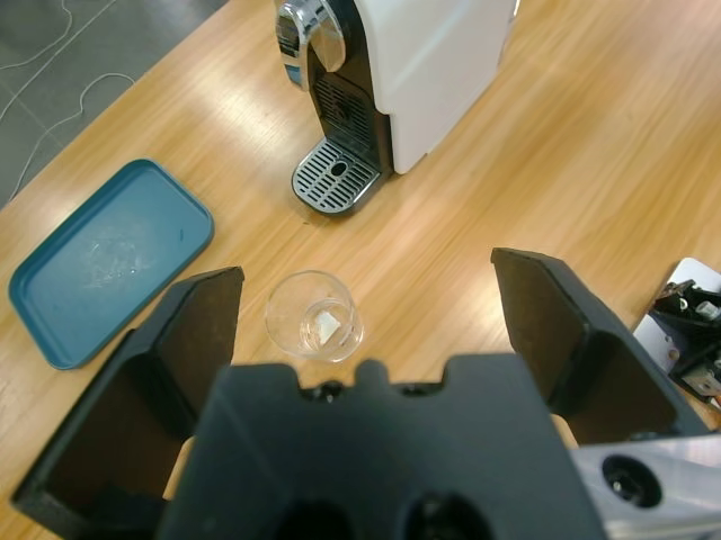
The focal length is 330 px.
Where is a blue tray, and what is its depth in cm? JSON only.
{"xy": [141, 227], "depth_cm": 40.6}
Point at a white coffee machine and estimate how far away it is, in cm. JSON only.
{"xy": [391, 70], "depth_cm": 24.8}
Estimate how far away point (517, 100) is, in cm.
39.3
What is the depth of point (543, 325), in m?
0.09
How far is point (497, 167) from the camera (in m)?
0.37
